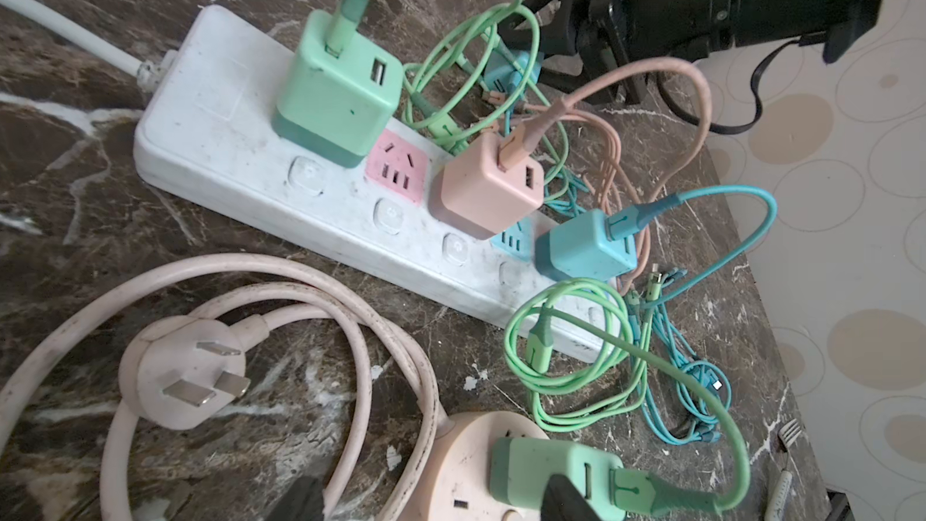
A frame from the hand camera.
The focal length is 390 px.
Prompt: The arm nudges the white power strip directly toward the free pink socket. In which image direction does the white power strip move, left or right?
Response: right

Prompt: Would you be wrong to say the pink three-prong plug is in neither the centre nor the left of the picture?
Response: yes

Prompt: With x growing to the right, is centre_x minus the pink three-prong plug's x greater than zero?
Response: yes

Prompt: From the camera's view, to catch the white power strip before it topples sideways into the free pink socket, put the support on its right or left side?
Response: right

Prompt: Of the statements the free pink socket is nearer or the pink three-prong plug is nearer, regarding closeness to the lens, which one is an error?
Response: the free pink socket is nearer

